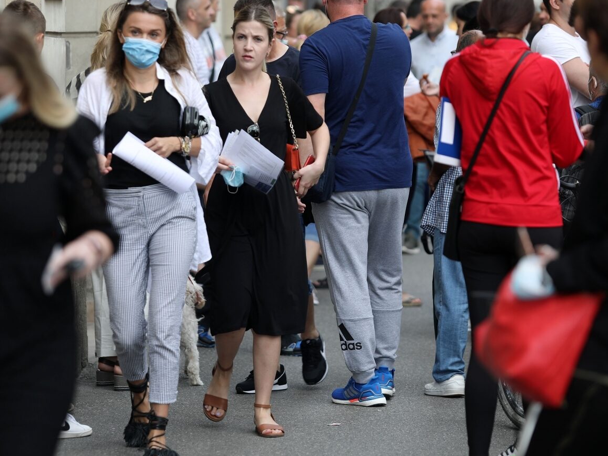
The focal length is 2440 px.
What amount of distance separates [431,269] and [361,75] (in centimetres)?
1018

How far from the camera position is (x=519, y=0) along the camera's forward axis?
9.36 m

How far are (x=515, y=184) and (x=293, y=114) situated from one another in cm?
257

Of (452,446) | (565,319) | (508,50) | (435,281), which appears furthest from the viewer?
(435,281)

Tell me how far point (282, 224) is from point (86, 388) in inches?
93.0

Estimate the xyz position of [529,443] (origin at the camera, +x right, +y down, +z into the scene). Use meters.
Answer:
(0.60, 0.58, 6.54)

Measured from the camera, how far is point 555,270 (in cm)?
619

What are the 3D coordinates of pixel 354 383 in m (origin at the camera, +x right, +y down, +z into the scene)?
(0.26, 0.81, 12.69)

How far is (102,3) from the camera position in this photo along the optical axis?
2142 centimetres

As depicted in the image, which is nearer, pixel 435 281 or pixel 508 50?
pixel 508 50

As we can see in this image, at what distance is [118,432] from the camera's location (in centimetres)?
1166

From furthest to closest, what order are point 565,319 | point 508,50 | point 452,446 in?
point 452,446 > point 508,50 > point 565,319

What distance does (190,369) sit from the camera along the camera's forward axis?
530 inches

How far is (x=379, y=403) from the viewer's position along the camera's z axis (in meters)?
12.7

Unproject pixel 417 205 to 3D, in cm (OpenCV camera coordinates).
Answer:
(109, -21, 2336)

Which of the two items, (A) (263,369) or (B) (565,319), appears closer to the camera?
(B) (565,319)

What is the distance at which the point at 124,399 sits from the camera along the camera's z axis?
12906 mm

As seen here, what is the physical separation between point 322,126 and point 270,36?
52 centimetres

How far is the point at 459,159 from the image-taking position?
383 inches

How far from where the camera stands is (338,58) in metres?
12.3

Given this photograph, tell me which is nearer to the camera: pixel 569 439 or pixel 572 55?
pixel 569 439

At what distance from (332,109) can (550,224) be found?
11.0ft

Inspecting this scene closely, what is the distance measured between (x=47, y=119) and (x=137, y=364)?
4.65m
